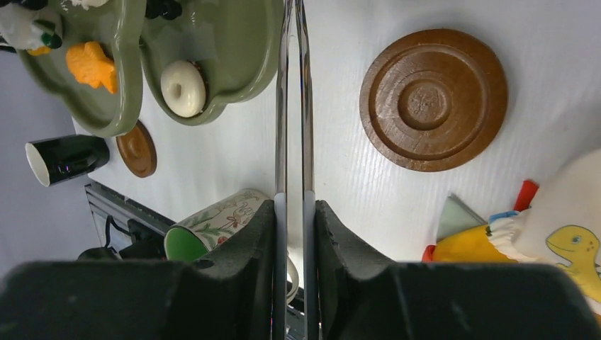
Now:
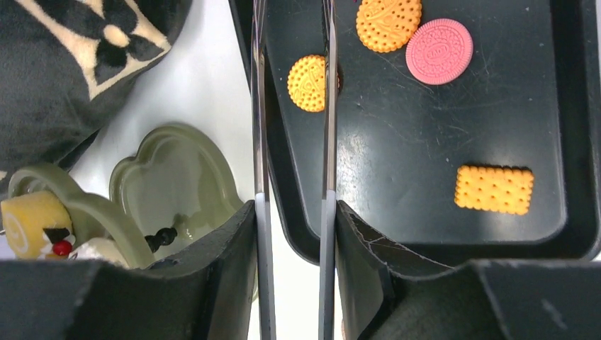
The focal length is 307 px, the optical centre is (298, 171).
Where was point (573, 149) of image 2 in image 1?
out of view
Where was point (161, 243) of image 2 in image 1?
[162, 12]
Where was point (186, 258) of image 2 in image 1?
on the gripper
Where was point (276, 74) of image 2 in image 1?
out of view
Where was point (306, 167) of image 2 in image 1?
out of view
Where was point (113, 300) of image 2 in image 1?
on the gripper
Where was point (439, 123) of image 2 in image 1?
out of view
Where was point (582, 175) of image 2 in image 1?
out of view
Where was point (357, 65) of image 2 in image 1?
out of view
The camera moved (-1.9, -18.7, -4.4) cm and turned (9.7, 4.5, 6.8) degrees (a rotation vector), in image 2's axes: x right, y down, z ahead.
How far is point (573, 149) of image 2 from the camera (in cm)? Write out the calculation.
Match in image 1: out of view, so can't triangulate
Depth ≈ 19.9 cm
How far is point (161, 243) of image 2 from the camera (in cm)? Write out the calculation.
Match in image 1: (162, 12)
Lens distortion: small
Corrected for the turn = (162, 12) rotated by (-9.7, -4.5, -6.8) degrees = (128, 86)
Shift in y = 86 − 243 = -157 px
Pixels from centre = 86 − 171 = -85 px
Depth = (focal length × move down − pixels from centre × move ahead) ÷ shift = (307 × (-18.7) − (-85) × (-4.4)) ÷ (-157) = (-5740.9 − 374) ÷ (-157) = -6114.9 ÷ (-157) = 38.9 cm
